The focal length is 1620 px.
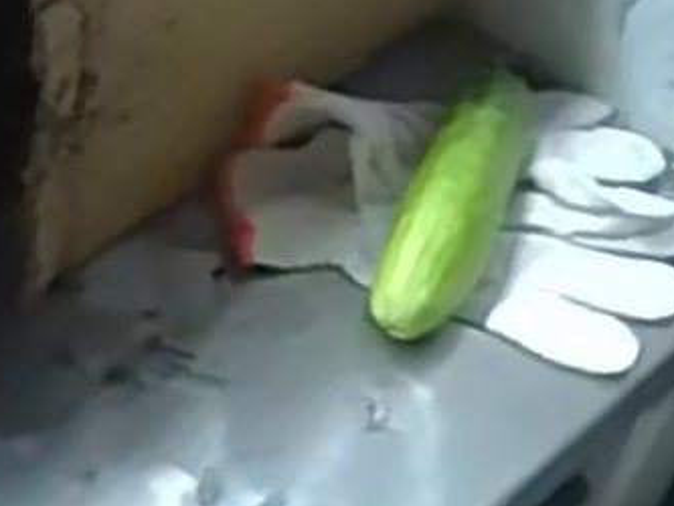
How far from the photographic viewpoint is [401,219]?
63.1 centimetres

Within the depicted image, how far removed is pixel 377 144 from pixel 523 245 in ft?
0.24

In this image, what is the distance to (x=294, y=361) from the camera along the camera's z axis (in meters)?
0.62

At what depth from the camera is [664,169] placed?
0.71 m

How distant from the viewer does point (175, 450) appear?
1.920ft

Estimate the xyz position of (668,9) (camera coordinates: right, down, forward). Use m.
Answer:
(0.133, -0.098, 0.692)

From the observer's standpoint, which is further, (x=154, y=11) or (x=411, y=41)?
(x=411, y=41)

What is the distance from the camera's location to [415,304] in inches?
24.38

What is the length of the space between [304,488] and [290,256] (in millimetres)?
106

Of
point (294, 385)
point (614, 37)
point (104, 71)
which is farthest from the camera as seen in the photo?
point (614, 37)

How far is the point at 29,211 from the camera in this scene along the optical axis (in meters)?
0.58

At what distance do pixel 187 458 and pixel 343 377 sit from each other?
74 mm

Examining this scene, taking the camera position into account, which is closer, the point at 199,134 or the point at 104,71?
the point at 104,71

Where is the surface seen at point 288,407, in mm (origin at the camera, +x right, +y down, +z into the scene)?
(-18, 58, 608)

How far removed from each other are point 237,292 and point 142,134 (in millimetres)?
78

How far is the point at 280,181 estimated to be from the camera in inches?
26.31

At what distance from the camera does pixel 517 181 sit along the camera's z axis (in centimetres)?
67.9

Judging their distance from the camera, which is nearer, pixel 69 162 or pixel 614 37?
pixel 69 162

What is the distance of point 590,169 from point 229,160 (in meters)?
0.15

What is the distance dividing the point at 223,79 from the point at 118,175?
0.06 metres

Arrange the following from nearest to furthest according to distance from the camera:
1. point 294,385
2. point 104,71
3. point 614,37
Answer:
point 104,71 → point 294,385 → point 614,37

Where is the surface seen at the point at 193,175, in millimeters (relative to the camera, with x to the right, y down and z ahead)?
(-59, -32, 664)

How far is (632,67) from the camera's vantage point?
2.359ft
